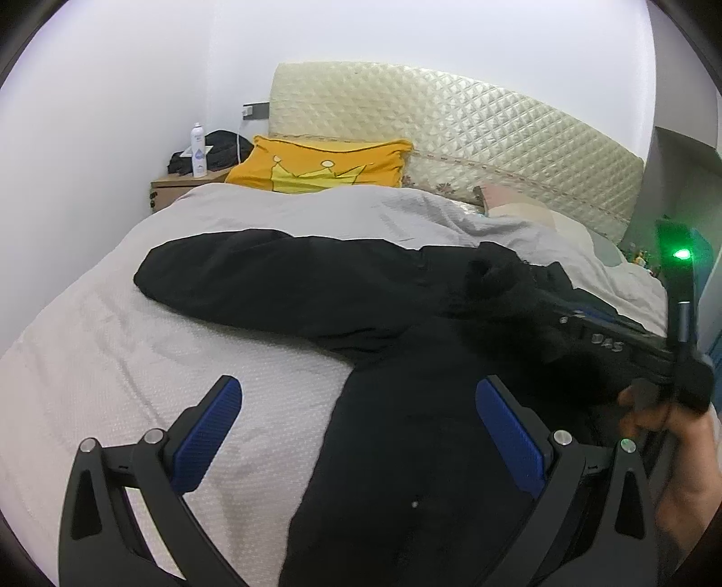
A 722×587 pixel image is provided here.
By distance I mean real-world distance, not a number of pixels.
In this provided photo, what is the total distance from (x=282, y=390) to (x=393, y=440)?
5.21 inches

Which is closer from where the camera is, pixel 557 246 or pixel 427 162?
pixel 557 246

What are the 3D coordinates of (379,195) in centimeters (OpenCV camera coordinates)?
(4.9, -22.1, 58.0)

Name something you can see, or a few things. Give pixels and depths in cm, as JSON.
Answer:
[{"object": "white bottle", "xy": [199, 151], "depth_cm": 80.8}, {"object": "bedside table", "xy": [181, 185], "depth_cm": 86.1}, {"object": "quilted cream headboard", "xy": [474, 131], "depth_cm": 83.2}, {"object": "yellow pillow", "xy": [325, 167], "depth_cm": 83.8}]

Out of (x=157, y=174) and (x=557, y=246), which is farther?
(x=157, y=174)

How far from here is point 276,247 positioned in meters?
0.345

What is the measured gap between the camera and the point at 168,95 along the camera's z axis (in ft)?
2.484

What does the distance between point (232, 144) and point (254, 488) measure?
1266 mm

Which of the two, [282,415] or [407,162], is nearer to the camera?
[282,415]

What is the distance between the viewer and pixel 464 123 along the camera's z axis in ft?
2.701

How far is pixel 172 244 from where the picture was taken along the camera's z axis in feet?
1.298

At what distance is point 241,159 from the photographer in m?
0.981

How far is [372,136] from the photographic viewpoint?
91.8cm

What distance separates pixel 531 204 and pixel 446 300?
68.4 cm

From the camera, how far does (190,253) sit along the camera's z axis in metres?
0.371

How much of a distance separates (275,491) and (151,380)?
0.192 m

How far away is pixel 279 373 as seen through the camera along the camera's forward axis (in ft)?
0.958

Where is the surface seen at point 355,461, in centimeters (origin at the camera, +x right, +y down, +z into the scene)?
(-0.1, 12.1, 18.0)
